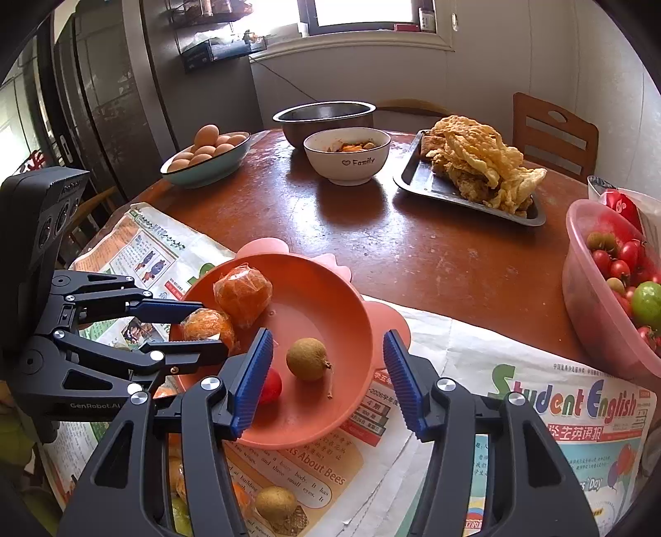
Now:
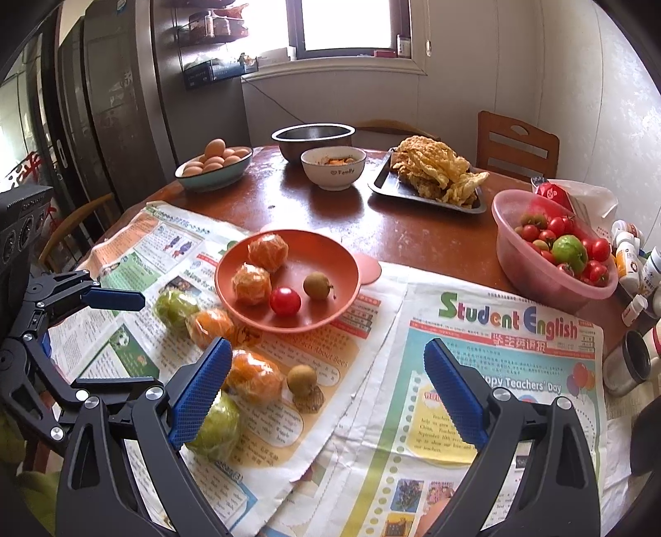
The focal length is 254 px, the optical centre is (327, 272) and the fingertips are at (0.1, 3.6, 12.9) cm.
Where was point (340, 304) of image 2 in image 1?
[342, 401]
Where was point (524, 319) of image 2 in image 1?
[589, 399]
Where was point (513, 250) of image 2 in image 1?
[591, 295]
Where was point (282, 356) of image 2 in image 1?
[254, 459]
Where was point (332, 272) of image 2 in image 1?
[334, 331]
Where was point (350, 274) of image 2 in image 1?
[359, 339]
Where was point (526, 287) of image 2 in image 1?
[597, 351]
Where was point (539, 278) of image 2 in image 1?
[616, 343]
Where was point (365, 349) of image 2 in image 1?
[373, 461]
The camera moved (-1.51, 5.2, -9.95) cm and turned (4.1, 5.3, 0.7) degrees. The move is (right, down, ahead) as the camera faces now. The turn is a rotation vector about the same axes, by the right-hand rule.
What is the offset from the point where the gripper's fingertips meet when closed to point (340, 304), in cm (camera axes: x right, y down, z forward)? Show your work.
In image 1: (342, 401)
Lens distortion: small
Without the rotation = (342, 401) rotated by (-4.1, -5.3, -0.7) degrees = (320, 424)
Disparity in y = 424 - 304 = 120 px
Pixels from centre = 424 - 272 = 152 px
Depth = (focal length · move down - pixels from centre · move ahead) / disparity = (254 · 5.2 - 152 · (-9.95)) / 120 = (1320.8 - (-1512.4)) / 120 = 2833.2 / 120 = 23.6 cm
Right of the camera = (x - centre x) · depth / focal length = (340 - 327) · 23.6 / 254 = 1.2 cm
Down from the camera = (y - centre y) · depth / focal length = (304 - 272) · 23.6 / 254 = 3.0 cm
From the fingertips = (right, down, depth) - fingertips = (1.2, 3.0, 23.6) - (0.1, 3.6, 12.9) = (1.1, -0.6, 10.7) cm
Between the fingers? no
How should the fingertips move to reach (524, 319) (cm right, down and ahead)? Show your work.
In image 1: (589, 399)
Lens distortion: too large to triangulate
Depth ≈ 20.1 cm
Right of the camera ≈ 20.4 cm
Down from the camera ≈ 4.8 cm
From the fingertips = (right, down, depth) - fingertips = (20.4, 4.8, 20.1) - (0.1, 3.6, 12.9) = (20.3, 1.2, 7.2) cm
Between the fingers? no
